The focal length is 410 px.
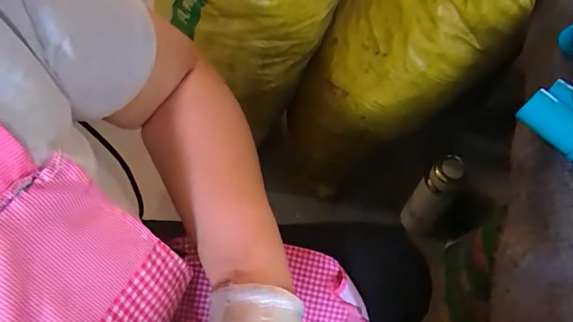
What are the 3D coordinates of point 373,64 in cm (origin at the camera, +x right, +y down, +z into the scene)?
(14.8, -16.3, 68.1)

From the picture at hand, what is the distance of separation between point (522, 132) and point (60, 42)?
0.364 m

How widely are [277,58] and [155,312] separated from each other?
1.825ft

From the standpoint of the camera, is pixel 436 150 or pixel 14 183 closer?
pixel 14 183

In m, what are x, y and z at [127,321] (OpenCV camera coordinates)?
(-0.089, 0.090, 0.232)

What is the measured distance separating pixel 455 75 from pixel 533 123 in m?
0.313

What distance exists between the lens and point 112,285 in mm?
221

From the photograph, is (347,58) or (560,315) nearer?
(560,315)

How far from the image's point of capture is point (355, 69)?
2.413 ft

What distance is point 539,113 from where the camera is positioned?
0.324 meters

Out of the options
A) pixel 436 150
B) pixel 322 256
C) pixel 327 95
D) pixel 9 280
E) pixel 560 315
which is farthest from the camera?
pixel 436 150

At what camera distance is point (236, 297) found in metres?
0.246

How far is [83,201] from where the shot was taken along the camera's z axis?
0.212 meters

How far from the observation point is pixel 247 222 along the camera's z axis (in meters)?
0.282

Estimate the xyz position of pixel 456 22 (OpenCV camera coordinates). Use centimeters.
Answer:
(23.6, -19.2, 55.2)

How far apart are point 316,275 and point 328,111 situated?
1.471 feet

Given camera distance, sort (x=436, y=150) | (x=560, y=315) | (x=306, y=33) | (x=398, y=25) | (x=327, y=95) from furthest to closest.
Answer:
(x=436, y=150) → (x=327, y=95) → (x=306, y=33) → (x=398, y=25) → (x=560, y=315)

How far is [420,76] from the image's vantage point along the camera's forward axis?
24.76 inches

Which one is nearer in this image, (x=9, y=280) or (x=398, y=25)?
(x=9, y=280)

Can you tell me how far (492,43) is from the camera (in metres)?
0.552

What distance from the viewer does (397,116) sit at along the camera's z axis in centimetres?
72.9

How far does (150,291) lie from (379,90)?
1.792 ft

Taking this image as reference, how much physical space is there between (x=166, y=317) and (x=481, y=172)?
2.899 ft
